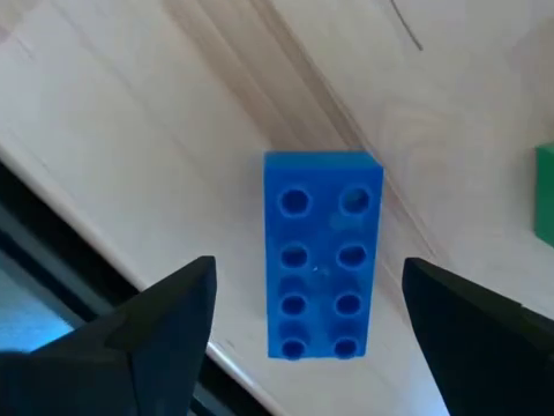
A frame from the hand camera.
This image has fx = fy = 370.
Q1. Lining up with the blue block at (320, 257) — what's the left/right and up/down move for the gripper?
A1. Jog 0.0 cm right and 0.7 cm up.

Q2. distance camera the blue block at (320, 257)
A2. Its depth is about 10.2 cm.

